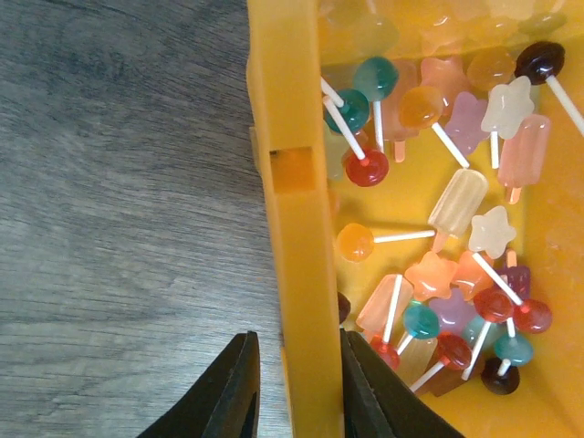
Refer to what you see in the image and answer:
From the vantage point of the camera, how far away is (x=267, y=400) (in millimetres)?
159

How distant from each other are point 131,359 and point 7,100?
105mm

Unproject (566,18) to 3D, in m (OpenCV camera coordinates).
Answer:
(0.087, -0.065, 0.114)

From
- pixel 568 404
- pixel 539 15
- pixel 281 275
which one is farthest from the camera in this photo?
pixel 568 404

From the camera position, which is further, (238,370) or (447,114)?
(447,114)

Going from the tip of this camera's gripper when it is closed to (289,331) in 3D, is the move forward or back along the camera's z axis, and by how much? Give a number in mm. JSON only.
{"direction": "back", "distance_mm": 23}

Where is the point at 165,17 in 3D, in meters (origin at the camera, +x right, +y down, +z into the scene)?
(-0.043, -0.068, 0.118)

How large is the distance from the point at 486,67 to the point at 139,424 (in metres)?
0.198

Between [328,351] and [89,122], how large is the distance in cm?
11.0

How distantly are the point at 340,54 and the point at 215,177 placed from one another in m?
0.061

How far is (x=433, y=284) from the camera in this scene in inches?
5.67

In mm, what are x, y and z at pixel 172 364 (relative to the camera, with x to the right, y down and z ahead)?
(-51, 60, 149)

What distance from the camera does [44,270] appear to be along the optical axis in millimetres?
132

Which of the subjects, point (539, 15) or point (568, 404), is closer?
point (539, 15)

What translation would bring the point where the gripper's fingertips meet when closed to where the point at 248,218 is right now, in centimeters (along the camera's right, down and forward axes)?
(-1.9, -3.6, 4.3)

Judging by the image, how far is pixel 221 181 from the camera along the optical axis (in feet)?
0.436

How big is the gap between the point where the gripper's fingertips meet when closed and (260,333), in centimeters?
5.9

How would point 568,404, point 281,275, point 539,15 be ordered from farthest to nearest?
point 568,404, point 539,15, point 281,275

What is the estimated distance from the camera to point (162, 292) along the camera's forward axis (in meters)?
0.141

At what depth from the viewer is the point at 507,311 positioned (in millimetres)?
143

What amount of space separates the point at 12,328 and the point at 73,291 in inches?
1.11

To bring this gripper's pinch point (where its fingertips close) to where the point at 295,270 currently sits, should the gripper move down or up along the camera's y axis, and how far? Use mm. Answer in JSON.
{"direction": "up", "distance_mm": 25}

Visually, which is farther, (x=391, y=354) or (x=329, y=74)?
(x=391, y=354)

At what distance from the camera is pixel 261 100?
0.201 feet

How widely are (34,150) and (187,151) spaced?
0.170ft

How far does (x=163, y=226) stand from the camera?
13.4 cm

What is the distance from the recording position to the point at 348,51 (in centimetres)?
11.8
